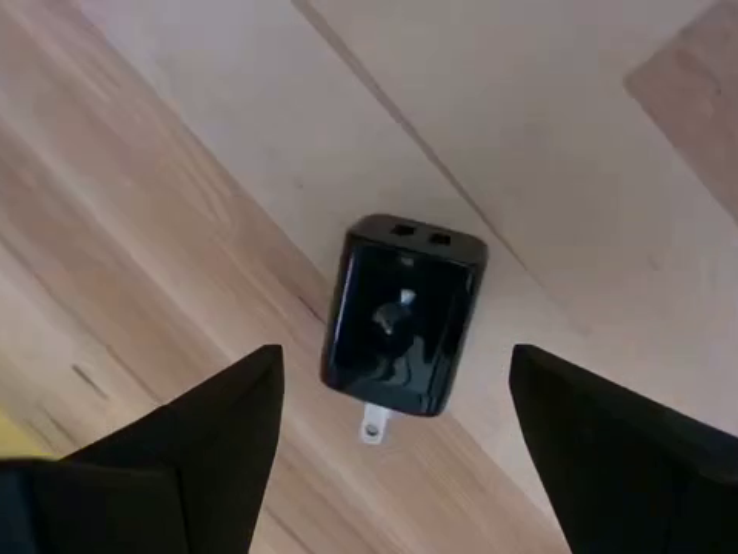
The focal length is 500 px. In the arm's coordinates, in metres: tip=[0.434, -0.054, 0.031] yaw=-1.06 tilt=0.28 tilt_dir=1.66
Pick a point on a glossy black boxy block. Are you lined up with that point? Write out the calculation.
Glossy black boxy block: pixel (411, 268)
Spot straight below the gripper: (402, 366)
Error right in the image ≈ 0.001 m
Error up in the image ≈ 0.022 m
Image right, in the arm's axes = (cos(yaw), sin(yaw)) = (cos(-1.06), sin(-1.06)) = (0.489, -0.872)
Image up, in the arm's axes = (-sin(yaw), cos(yaw)) = (0.872, 0.489)
Move = error right × image right + error up × image up = 0.001 × (0.489, -0.872) + 0.022 × (0.872, 0.489) = (0.020, 0.010) m
Target = tip + move = (0.434, -0.054) + (0.020, 0.010) = (0.454, -0.044) m
Distance to move = √(0.020² + 0.010²) = 0.022 m
Lined up (within 0.02 m)? 0.022 ≥ 0.02, so no
